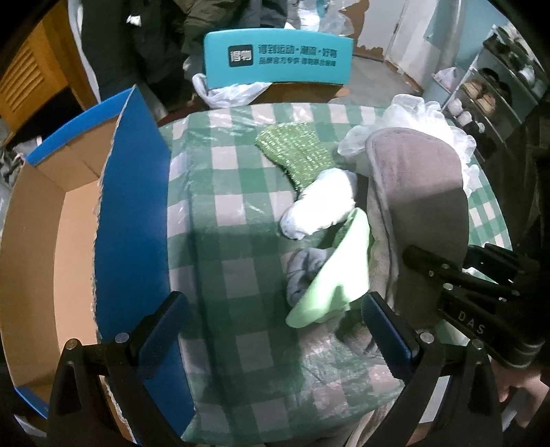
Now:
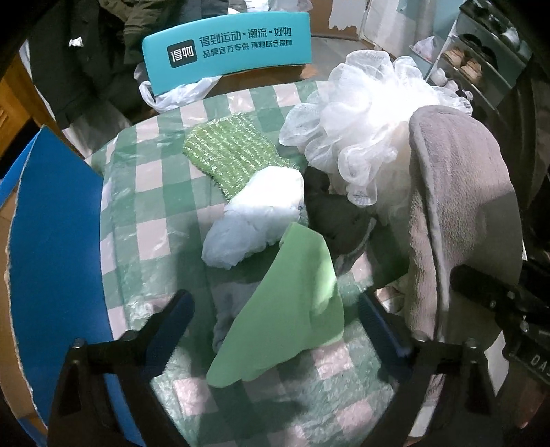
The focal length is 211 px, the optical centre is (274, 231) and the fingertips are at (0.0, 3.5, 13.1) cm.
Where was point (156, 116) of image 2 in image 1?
[224, 109]
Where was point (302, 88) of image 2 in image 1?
[349, 110]
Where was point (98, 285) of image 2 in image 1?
[163, 246]
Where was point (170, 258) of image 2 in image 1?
[245, 227]
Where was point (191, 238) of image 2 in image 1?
[265, 214]
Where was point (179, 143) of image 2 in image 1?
[251, 136]
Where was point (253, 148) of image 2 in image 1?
[316, 152]
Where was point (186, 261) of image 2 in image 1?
[259, 231]
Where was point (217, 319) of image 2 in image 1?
[290, 277]
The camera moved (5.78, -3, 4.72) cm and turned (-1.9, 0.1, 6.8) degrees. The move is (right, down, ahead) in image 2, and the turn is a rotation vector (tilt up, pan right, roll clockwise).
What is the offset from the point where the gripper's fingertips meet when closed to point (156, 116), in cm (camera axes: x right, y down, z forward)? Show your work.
Same point in image 1: (224, 109)
Lens distortion: too large to triangulate
Estimated depth ≈ 19.6 cm
Right of the camera ≈ -14.0 cm
Down from the camera ≈ -13.7 cm
Offset = (right, down, depth) - fingertips = (-14.0, -13.7, 19.6) - (0.0, 3.5, 13.1) = (-14.0, -17.2, 6.5) cm
If I closed now, would that point be between the fingertips? no
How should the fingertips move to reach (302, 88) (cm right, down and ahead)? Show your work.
Same point in image 1: (349, 110)
Lens distortion: too large to triangulate
Estimated depth ≈ 22.1 cm
Right of the camera ≈ 3.6 cm
Down from the camera ≈ -18.1 cm
Offset = (right, down, depth) - fingertips = (3.6, -18.1, 22.1) - (0.0, 3.5, 13.1) = (3.6, -21.6, 9.0) cm
If I closed now, would that point be between the fingertips? no
